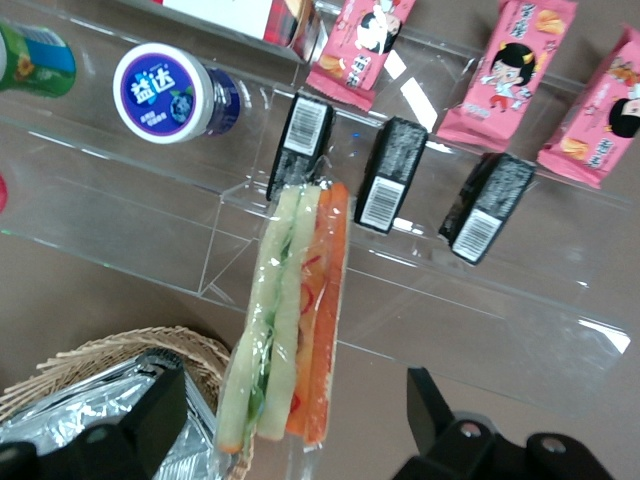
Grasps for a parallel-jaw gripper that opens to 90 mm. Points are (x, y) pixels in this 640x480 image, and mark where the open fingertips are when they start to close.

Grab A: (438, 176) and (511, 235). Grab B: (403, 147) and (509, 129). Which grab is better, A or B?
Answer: A

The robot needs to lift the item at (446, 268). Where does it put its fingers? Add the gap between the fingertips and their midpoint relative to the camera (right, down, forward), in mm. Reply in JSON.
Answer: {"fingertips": [[432, 192], [513, 227]], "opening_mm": 65, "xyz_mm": [109, -22, 280]}

